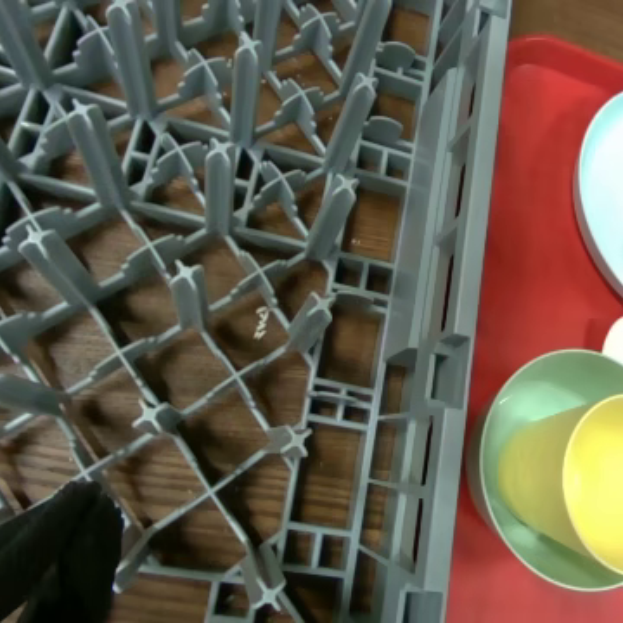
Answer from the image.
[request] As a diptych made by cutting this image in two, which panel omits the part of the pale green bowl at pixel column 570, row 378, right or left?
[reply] Left.
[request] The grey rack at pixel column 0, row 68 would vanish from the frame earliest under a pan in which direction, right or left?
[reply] Right.
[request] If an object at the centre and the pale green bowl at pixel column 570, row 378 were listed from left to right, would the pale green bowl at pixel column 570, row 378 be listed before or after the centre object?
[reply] After.
